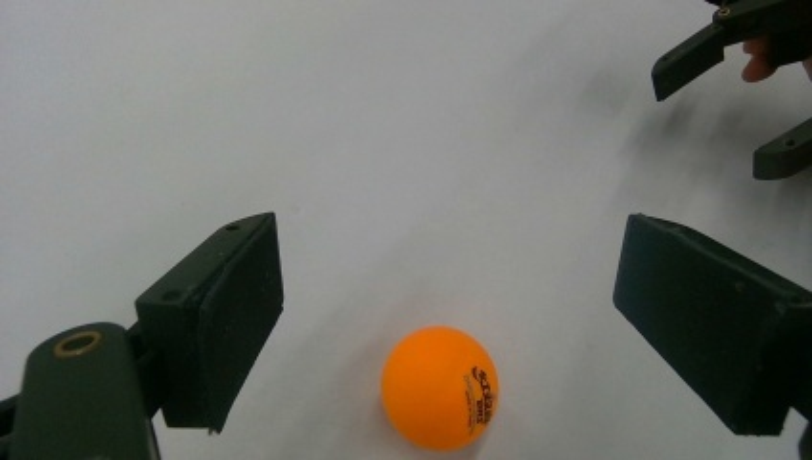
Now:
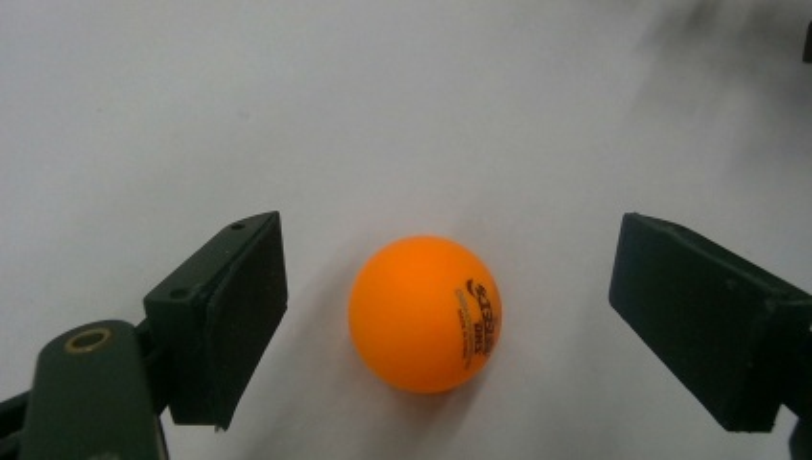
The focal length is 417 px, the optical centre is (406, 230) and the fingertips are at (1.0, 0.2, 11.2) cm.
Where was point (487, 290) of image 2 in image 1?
[487, 374]
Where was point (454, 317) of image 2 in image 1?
[462, 394]
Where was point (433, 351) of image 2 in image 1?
[443, 416]
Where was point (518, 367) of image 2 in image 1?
[512, 429]
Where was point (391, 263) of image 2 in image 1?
[415, 349]
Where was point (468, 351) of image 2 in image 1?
[471, 422]
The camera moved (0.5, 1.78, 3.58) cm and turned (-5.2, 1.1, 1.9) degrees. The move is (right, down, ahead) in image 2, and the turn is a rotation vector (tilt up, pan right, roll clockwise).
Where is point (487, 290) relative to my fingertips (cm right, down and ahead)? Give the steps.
In image 1: (487, 374)
Lens distortion: small
Corrected for the turn = (487, 374) rotated by (5.2, -1.1, -1.9) degrees = (481, 330)
Parallax in y = 330 - 290 = 40 px
Pixels from centre = 330 - 230 = 100 px
Depth = (focal length * move down - pixels from centre * move ahead) / parallax = (417 * 1.78 - 100 * 3.58) / 40 = (742.26 - 358) / 40 = 384.26 / 40 = 9.6 cm
Right of the camera = (x - centre x) * depth / focal length = (487 - 406) * 9.6 / 417 = 1.9 cm
Down from the camera = (y - centre y) * depth / focal length = (290 - 230) * 9.6 / 417 = 1.4 cm
Offset = (right, down, depth) - fingertips = (1.9, 1.4, 9.6) - (1.0, 0.2, 11.2) = (0.9, 1.2, -1.6) cm
Is that point where the fingertips would close? yes
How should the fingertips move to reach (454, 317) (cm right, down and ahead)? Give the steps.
In image 1: (462, 394)
Lens distortion: small
Corrected for the turn = (462, 394) rotated by (5.2, -1.1, -1.9) degrees = (457, 350)
Parallax in y = 350 - 317 = 33 px
Pixels from centre = 350 - 230 = 120 px
Depth = (focal length * move down - pixels from centre * move ahead) / parallax = (417 * 1.78 - 120 * 3.58) / 33 = (742.26 - 429.6) / 33 = 312.66 / 33 = 9.5 cm
Right of the camera = (x - centre x) * depth / focal length = (454 - 406) * 9.5 / 417 = 1.1 cm
Down from the camera = (y - centre y) * depth / focal length = (317 - 230) * 9.5 / 417 = 2.0 cm
Offset = (right, down, depth) - fingertips = (1.1, 2.0, 9.5) - (1.0, 0.2, 11.2) = (0.1, 1.8, -1.7) cm
Is that point where the fingertips would close? maybe
